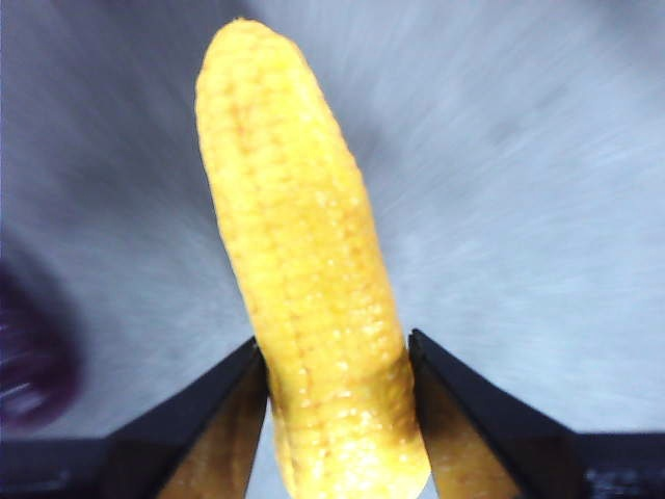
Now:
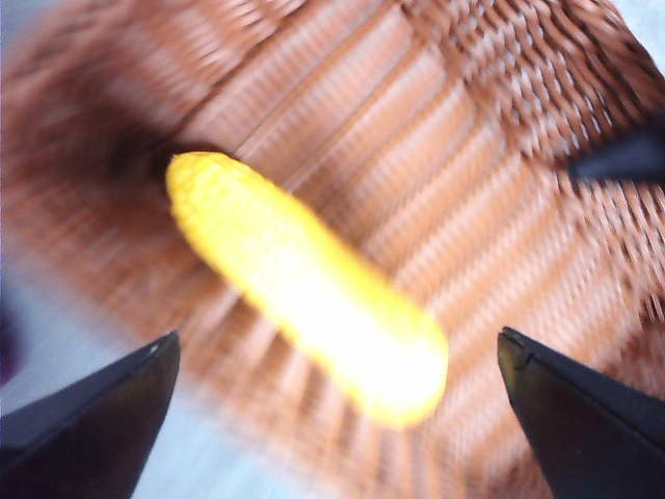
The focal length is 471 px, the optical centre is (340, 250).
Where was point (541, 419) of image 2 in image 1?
on the gripper
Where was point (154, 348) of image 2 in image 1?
on the gripper
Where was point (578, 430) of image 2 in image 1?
on the gripper
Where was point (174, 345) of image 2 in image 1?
on the gripper
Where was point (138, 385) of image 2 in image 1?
on the gripper
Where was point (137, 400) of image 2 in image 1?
on the gripper
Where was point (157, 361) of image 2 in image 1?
on the gripper
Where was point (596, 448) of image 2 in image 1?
on the gripper
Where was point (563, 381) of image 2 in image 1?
on the gripper
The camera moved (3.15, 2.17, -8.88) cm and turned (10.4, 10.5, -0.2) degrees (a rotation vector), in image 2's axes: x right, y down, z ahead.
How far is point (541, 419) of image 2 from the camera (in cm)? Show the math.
In image 1: it moves with the camera, so can't triangulate
Depth: about 10.7 cm
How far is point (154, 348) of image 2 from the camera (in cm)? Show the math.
In image 1: it moves with the camera, so can't triangulate
Depth: about 11.6 cm
